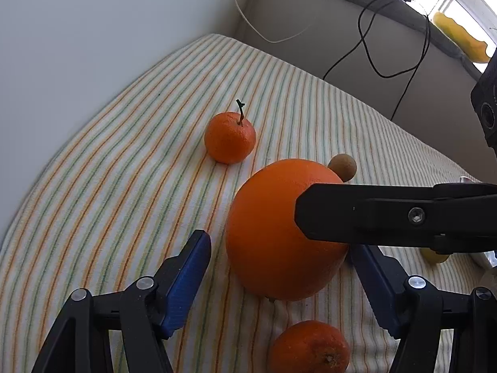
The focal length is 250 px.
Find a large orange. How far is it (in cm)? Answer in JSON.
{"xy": [275, 261], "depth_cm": 9.5}
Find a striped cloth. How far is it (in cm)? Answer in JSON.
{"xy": [124, 194], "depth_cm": 12.4}
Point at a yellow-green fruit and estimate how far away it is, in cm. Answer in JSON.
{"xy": [429, 259], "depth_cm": 19.2}
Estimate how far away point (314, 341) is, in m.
0.09
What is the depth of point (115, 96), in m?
0.17
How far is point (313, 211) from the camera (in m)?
0.08
